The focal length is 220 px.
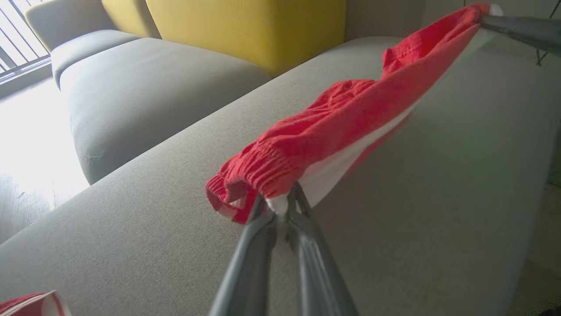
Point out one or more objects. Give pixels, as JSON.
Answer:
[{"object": "floor", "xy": [24, 144]}]

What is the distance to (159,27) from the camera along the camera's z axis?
127.9 cm

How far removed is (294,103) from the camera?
38.7 centimetres

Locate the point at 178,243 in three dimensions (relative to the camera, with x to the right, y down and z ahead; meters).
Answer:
(-0.111, 0.092, 0.233)

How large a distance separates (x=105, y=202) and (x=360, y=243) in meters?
0.339

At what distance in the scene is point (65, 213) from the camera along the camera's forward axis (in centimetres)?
30.1

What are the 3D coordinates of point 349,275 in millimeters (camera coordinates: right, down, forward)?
(61, 104, 191)

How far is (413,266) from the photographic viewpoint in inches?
7.63

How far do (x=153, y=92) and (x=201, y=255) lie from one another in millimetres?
559

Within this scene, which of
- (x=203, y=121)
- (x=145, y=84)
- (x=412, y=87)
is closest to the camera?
(x=412, y=87)

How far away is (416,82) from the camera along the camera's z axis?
0.489ft

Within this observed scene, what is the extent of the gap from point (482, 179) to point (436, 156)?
0.179 ft

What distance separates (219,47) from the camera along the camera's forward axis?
34.64 inches

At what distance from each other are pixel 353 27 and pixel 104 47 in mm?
1440

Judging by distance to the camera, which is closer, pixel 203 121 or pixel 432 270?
pixel 432 270

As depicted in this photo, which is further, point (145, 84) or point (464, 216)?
point (145, 84)

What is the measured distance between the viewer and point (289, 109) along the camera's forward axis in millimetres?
379

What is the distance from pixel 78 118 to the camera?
608 mm
